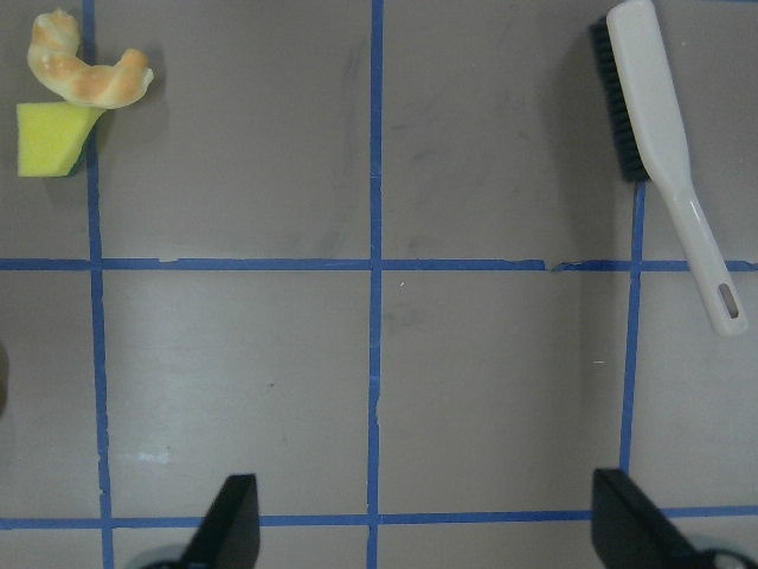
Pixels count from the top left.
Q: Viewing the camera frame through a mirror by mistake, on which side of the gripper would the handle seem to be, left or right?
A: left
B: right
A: A: left
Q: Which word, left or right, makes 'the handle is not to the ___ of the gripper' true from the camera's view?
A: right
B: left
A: B: left
